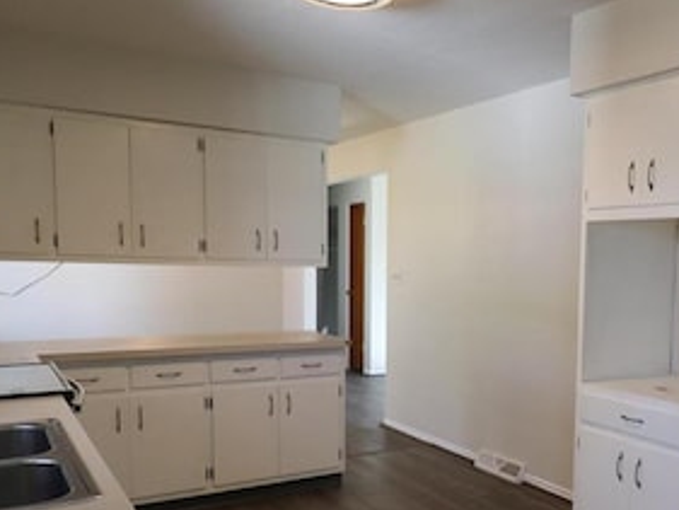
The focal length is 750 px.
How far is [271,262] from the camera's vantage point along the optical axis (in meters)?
4.80

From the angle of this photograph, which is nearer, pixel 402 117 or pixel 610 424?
pixel 610 424

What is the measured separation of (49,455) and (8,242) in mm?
2545

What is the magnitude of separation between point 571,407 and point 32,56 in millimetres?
3373

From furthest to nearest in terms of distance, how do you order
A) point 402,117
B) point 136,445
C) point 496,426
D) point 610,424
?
point 402,117
point 496,426
point 136,445
point 610,424

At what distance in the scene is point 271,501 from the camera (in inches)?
169

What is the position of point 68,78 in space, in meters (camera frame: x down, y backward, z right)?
(-0.87, -4.32, -1.33)

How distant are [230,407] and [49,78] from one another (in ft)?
6.24

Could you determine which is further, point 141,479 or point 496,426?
point 496,426

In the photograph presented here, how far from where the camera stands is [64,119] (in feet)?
14.3

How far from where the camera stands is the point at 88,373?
3967mm

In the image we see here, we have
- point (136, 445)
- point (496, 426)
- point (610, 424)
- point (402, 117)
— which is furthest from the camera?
point (402, 117)

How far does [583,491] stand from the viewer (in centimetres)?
314

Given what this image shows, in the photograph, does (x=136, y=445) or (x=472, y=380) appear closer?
(x=136, y=445)

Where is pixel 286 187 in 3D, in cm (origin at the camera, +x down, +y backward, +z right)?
(-39, -484, -29)

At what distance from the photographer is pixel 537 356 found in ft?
14.6

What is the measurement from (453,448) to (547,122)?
2348 mm

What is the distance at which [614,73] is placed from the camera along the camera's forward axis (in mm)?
3048

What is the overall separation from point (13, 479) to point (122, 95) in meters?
2.84

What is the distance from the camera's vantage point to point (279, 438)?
438 cm

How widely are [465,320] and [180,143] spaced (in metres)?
2.13

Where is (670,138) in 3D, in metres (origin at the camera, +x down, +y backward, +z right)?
(-0.45, -2.80, 1.28)

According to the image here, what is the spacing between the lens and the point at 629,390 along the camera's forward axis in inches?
119
